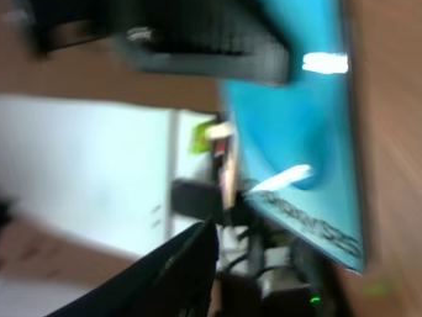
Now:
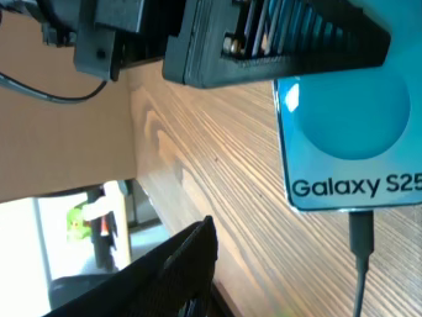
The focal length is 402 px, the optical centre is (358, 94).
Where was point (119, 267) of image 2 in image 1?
[224, 184]
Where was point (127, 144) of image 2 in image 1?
hidden
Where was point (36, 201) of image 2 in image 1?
[173, 110]
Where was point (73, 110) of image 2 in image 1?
hidden
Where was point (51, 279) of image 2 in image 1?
[173, 177]
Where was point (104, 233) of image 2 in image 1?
[218, 154]
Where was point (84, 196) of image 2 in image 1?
[210, 117]
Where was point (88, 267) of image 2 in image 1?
[201, 176]
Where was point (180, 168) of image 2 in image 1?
hidden
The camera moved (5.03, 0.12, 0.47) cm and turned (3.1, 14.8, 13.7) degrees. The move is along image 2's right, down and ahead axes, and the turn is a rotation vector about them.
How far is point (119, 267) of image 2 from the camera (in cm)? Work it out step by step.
Match in image 1: (224, 184)
Lens distortion: small
Without the rotation = (224, 184) rotated by (-3.1, -14.8, -13.7) degrees = (126, 267)
Disparity in x = 126 - 119 = 7 px, too small to triangulate
Depth ≈ 223.9 cm
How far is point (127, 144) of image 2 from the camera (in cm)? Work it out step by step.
Match in image 1: hidden, so can't triangulate
Depth ≈ 82.3 cm
